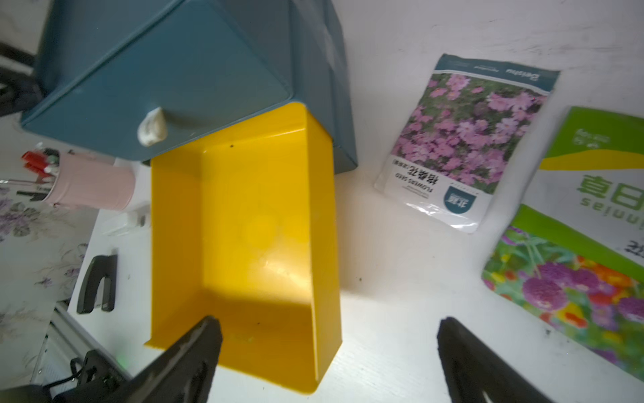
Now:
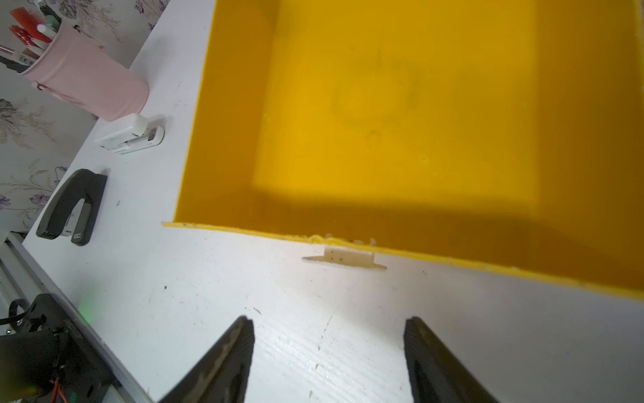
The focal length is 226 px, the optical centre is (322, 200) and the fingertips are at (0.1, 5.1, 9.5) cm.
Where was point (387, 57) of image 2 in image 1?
[263, 205]
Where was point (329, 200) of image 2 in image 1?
[244, 300]
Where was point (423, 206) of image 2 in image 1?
[288, 306]
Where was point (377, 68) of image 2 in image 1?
[259, 212]
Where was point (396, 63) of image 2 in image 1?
[268, 210]
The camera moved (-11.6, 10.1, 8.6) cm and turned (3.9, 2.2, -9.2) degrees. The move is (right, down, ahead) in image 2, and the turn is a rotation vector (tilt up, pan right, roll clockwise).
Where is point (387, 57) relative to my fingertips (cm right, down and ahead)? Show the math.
Same point in image 1: (263, 205)
Lens distortion: small
Without the rotation = (263, 205) rotated by (-3.9, -2.2, 9.2) degrees = (252, 210)
Parallax in y = 210 - 57 = 153 px
Pixels from centre = 210 - 200 = 10 px
Depth = (focal length × move down - pixels from centre × move ahead) / parallax = (226 × 10.1 - 10 × 8.6) / 153 = (2282.6 - 86) / 153 = 2196.6 / 153 = 14.4 cm
Right of the camera ≈ 4.1 cm
Down from the camera ≈ -8.6 cm
From the fingertips = (right, down, depth) - fingertips = (4.1, -8.6, 14.4) - (0.1, 5.1, 9.5) = (4.0, -13.7, 4.9) cm
Between the fingers? no
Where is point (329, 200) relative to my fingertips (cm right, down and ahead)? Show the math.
Same point in image 1: (244, 300)
Lens distortion: small
Without the rotation = (244, 300) rotated by (-3.9, -2.2, 9.2) degrees = (214, 305)
Parallax in x = 214 - 329 = -115 px
Pixels from centre = 214 - 322 = -108 px
Depth = (focal length × move right - pixels from centre × move ahead) / parallax = (226 × (-11.6) - (-108) × 8.6) / (-115) = (-2621.6 - (-928.8)) / (-115) = -1692.8 / (-115) = 14.7 cm
Right of the camera = (x - centre x) × depth / focal length = (329 - 322) × 14.7 / 226 = 0.5 cm
Down from the camera = (y - centre y) × depth / focal length = (200 - 200) × 14.7 / 226 = 0.0 cm
From the fingertips = (right, down, depth) - fingertips = (0.5, 0.0, 14.7) - (0.1, 5.1, 9.5) = (0.4, -5.1, 5.2) cm
Between the fingers? no
